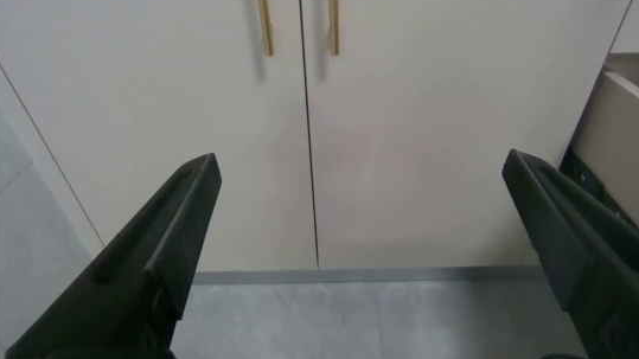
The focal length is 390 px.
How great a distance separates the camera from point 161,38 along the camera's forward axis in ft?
1.621

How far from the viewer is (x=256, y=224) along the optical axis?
70.5cm

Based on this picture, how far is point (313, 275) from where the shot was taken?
2.846 ft

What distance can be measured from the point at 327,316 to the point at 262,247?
218 millimetres

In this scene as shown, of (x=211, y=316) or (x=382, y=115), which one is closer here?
(x=382, y=115)

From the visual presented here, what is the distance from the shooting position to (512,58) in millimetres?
506

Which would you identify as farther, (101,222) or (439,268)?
(439,268)

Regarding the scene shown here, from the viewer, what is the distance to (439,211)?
68.2cm

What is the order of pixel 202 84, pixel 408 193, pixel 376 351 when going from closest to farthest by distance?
pixel 202 84 → pixel 408 193 → pixel 376 351

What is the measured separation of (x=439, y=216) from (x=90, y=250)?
2.174 ft

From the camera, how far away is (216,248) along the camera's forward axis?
74.3cm

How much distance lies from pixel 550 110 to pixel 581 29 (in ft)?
0.389

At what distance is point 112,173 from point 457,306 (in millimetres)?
716

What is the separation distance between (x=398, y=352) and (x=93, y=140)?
0.657 m

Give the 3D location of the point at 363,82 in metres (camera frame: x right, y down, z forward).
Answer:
(0.060, -0.133, 0.529)

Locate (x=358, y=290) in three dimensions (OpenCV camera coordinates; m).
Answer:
(0.087, 0.250, 0.861)

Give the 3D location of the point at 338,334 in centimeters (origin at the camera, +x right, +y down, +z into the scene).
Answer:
(3.8, 31.8, 78.3)

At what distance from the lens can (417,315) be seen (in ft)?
2.642

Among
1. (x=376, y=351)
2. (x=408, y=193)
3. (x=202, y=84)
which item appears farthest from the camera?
(x=376, y=351)

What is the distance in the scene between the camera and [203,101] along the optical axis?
21.62 inches

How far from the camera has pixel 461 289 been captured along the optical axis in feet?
2.782

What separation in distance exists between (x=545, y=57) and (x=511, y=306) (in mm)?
545

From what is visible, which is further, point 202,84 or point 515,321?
point 515,321
